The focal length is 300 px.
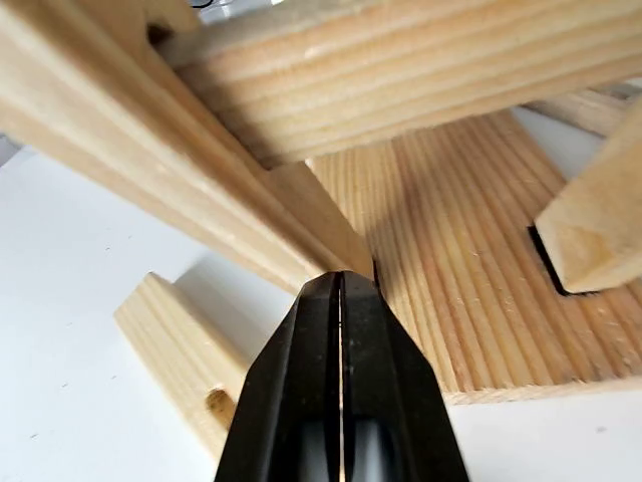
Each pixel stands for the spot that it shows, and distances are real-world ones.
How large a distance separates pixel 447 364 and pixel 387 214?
0.080 meters

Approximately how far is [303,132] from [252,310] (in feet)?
0.438

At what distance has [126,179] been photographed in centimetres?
6.8

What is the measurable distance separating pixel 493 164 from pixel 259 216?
141 mm

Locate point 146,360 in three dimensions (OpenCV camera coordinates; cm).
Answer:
(-9.3, 5.0, 15.4)

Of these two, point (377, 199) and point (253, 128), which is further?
point (377, 199)

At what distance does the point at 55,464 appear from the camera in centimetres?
15.4

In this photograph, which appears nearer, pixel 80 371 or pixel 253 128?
pixel 253 128

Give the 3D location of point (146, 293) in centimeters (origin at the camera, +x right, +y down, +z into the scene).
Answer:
(-10.7, 1.9, 17.7)

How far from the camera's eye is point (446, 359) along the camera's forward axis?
11.2 cm

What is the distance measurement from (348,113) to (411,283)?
0.087 m

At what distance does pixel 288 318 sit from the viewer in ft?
0.242

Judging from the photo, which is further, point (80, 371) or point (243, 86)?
point (80, 371)

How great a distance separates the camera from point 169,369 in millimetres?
147

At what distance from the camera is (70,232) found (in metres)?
0.272

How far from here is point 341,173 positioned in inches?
7.85

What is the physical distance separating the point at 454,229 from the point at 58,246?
1.045 feet

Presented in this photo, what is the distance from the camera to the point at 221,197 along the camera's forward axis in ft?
0.228

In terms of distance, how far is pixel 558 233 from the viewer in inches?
4.76

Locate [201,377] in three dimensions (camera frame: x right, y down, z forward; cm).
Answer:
(-6.0, 5.3, 14.0)

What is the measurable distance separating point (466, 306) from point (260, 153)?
0.316ft

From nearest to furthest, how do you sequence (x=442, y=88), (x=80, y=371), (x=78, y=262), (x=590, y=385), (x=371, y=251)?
(x=442, y=88) < (x=590, y=385) < (x=371, y=251) < (x=80, y=371) < (x=78, y=262)

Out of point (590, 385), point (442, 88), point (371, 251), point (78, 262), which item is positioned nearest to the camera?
point (442, 88)
